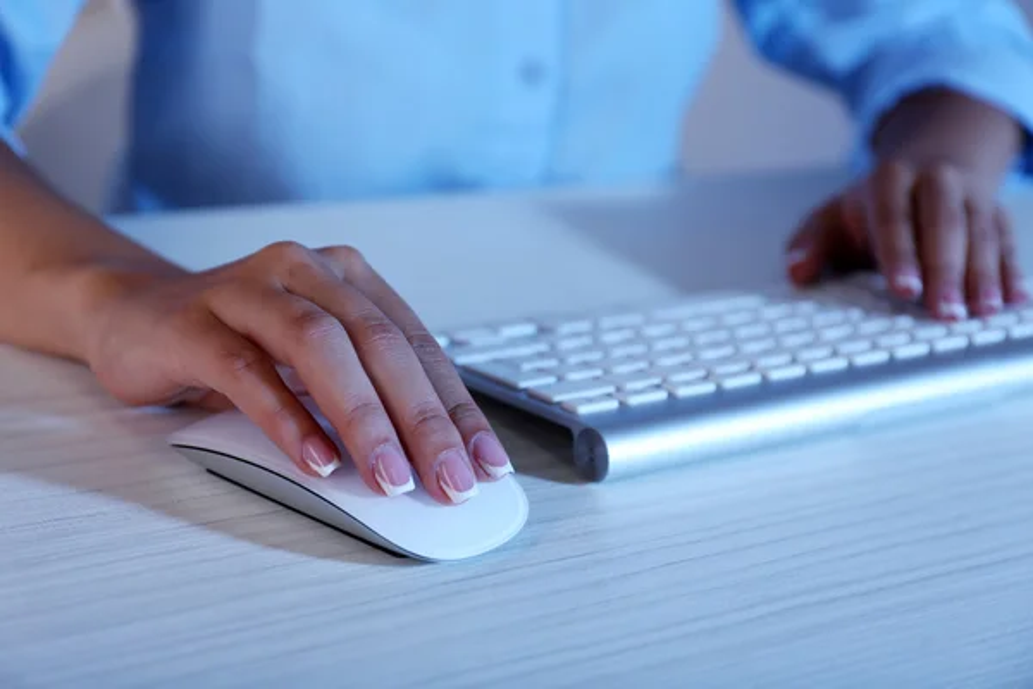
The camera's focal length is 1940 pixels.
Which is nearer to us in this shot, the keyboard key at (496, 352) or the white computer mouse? The white computer mouse
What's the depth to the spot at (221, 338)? 58.0 cm
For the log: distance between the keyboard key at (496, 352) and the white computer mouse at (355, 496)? 11.8 cm
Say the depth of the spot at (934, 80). 92.3 cm
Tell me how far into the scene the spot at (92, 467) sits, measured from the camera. 57.6 cm
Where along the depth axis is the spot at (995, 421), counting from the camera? 63.5 cm
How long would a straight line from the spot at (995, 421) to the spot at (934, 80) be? 32.8 cm
